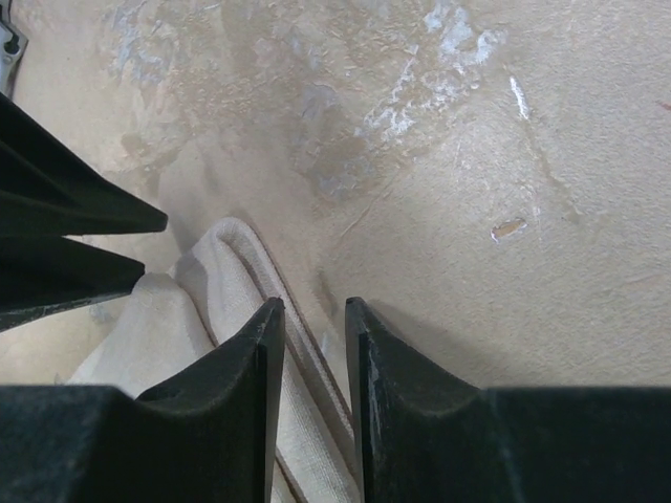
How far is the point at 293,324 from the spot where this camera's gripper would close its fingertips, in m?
0.023

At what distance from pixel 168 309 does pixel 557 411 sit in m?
0.193

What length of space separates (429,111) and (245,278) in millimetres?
90

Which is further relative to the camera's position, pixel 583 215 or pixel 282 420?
pixel 282 420

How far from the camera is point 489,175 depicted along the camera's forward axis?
130 millimetres

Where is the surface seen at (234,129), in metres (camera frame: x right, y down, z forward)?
(-0.043, -0.051, 0.191)

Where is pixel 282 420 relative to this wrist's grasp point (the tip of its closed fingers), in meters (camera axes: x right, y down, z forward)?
(-0.012, 0.043, 0.011)

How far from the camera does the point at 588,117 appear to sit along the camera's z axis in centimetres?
11.6

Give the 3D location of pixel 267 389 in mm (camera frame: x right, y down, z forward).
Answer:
(-15, 31, 102)

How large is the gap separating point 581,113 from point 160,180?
18.1cm

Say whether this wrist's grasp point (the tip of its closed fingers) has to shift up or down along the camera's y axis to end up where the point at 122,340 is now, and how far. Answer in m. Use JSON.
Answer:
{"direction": "down", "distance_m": 0.027}

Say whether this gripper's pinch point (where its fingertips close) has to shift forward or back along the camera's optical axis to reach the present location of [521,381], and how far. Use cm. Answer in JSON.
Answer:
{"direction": "back", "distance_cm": 2.6}

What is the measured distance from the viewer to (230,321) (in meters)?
0.183

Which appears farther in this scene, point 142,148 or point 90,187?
point 142,148

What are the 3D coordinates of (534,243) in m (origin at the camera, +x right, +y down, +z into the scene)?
(0.053, -0.002, 0.123)

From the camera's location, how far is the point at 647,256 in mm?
108

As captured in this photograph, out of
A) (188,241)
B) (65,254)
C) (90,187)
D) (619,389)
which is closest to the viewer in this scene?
(619,389)

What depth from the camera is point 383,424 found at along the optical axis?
7.2 cm

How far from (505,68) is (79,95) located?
255 millimetres

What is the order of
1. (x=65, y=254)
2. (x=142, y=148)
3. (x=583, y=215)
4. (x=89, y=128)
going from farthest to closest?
(x=89, y=128)
(x=142, y=148)
(x=65, y=254)
(x=583, y=215)

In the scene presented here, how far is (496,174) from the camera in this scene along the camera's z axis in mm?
129

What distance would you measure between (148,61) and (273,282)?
143 millimetres

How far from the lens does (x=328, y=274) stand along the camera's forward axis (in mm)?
161

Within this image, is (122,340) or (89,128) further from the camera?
(89,128)

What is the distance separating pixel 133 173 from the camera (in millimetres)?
235

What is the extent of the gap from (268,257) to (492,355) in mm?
89

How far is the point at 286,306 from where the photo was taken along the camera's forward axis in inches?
6.66
